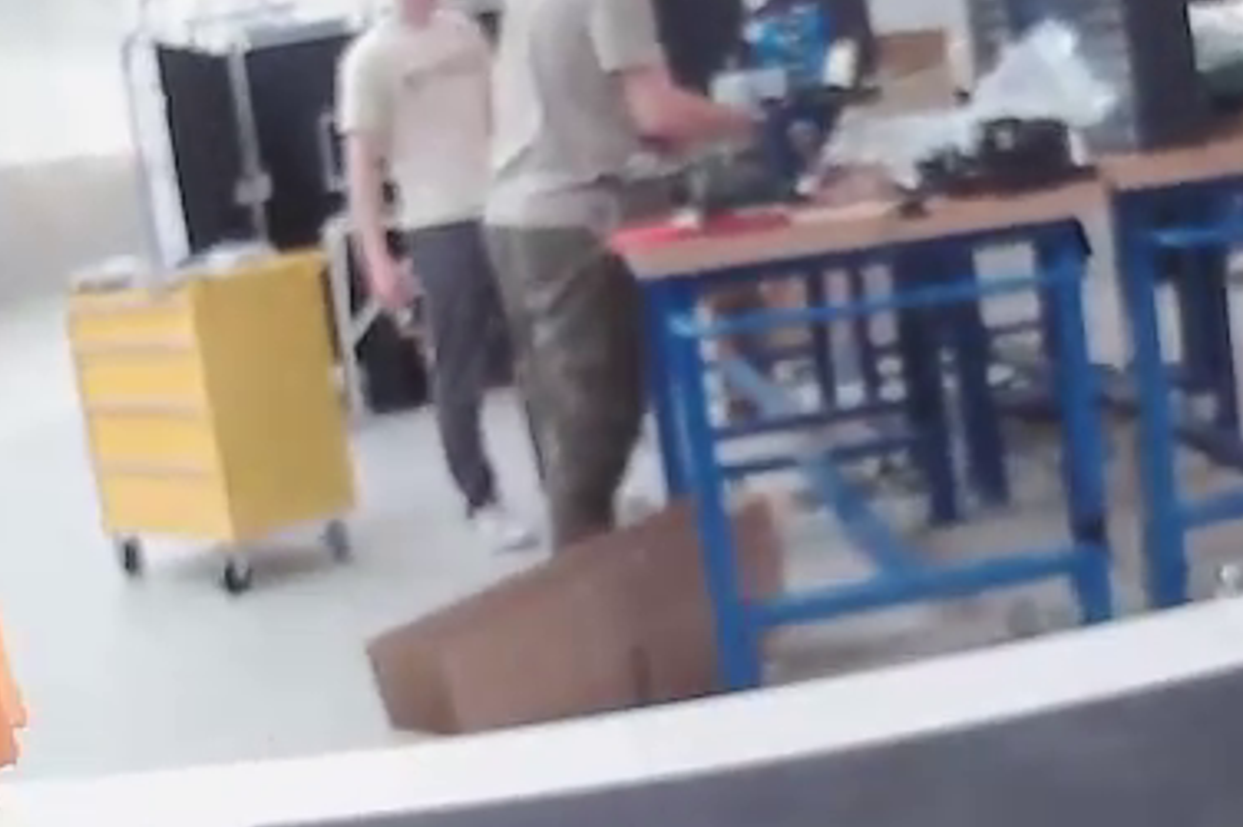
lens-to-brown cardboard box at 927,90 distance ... 404.7 cm.
